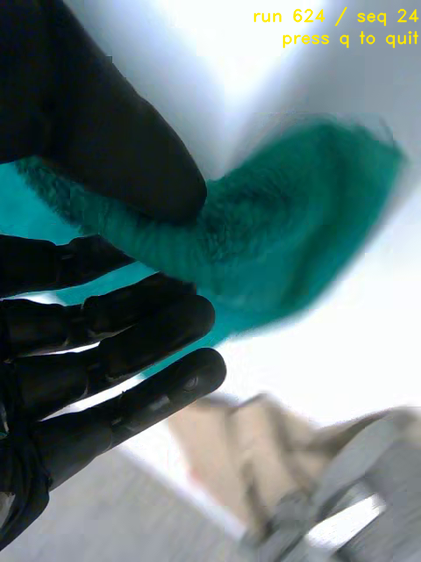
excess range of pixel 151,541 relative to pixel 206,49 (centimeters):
40.7
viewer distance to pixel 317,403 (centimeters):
28.5
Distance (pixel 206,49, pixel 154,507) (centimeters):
70.0
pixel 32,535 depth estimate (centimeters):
54.6
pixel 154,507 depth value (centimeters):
62.0
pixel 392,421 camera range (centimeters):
24.4
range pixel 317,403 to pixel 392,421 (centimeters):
5.8
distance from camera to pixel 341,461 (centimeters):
27.1
